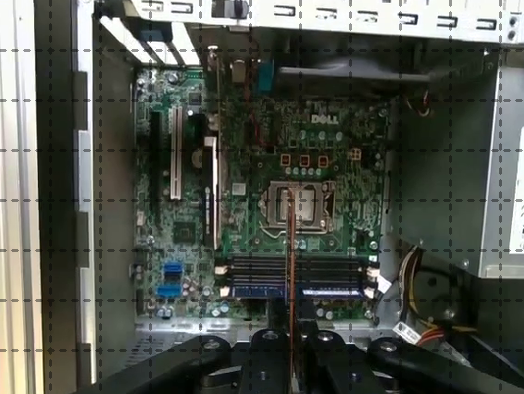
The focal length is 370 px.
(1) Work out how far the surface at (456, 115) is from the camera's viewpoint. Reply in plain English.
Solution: The surface at (456, 115) lies at roughly 25.9 centimetres from the camera.
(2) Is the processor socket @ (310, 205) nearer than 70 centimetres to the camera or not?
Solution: Yes.
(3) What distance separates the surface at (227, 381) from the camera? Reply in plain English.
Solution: The surface at (227, 381) is at a depth of 10.2 centimetres.
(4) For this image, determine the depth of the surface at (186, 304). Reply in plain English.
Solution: The z-distance from the camera to the surface at (186, 304) is 36.8 centimetres.
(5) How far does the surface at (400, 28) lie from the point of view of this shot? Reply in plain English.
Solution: From the lens, the surface at (400, 28) is about 19.5 centimetres away.
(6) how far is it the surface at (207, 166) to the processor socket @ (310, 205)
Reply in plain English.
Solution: As the crow flies, the surface at (207, 166) to the processor socket @ (310, 205) is 11.9 centimetres.
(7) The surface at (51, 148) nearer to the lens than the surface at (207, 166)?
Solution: Yes.
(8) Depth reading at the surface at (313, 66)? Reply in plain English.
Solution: The surface at (313, 66) sits 21.4 centimetres from the camera.
